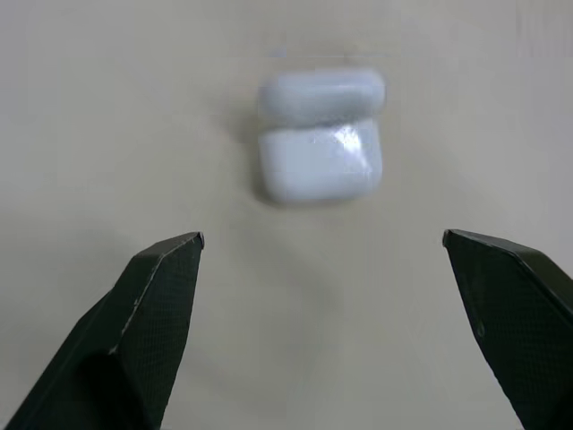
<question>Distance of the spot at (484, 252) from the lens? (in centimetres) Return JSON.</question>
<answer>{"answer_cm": 8.1}</answer>
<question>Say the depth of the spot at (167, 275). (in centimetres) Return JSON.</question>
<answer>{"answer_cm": 7.6}</answer>
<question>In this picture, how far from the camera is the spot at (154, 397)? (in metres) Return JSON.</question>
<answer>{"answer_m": 0.067}</answer>
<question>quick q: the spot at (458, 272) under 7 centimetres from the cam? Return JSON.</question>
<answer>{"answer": false}</answer>
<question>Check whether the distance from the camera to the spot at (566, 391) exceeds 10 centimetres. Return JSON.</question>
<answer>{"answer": false}</answer>
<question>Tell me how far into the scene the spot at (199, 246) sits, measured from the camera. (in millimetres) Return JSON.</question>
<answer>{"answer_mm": 100}</answer>
